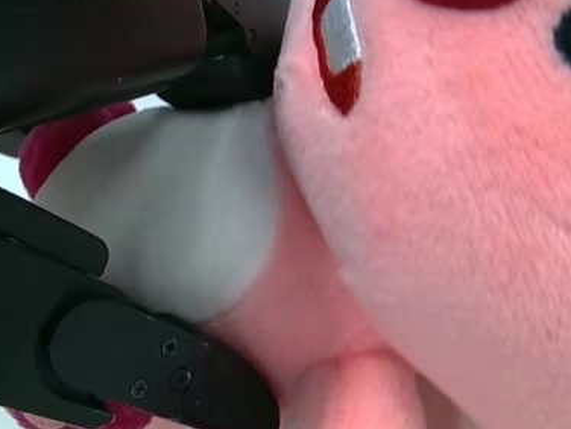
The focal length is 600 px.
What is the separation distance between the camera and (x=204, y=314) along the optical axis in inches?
4.17

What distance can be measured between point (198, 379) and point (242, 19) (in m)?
0.070

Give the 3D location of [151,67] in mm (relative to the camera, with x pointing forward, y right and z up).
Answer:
(78, -18, 19)

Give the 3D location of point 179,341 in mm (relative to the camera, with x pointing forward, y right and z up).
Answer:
(99, -18, -21)

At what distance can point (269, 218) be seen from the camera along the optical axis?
0.106 metres

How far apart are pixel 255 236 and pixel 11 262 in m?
0.041

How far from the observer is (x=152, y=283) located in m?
0.108

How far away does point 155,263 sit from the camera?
0.108 meters

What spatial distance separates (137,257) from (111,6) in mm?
51

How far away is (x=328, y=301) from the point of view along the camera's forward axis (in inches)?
4.82

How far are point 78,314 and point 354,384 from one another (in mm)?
62

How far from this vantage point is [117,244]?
0.111 metres

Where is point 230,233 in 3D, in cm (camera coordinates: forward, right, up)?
(10.4, -1.0, -0.3)

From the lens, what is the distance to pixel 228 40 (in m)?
0.120

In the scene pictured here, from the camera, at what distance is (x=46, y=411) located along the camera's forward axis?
3.36 inches

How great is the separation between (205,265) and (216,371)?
0.063ft

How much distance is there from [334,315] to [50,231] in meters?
0.061

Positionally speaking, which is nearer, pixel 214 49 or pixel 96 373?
pixel 96 373

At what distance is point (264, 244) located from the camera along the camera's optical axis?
0.105 metres
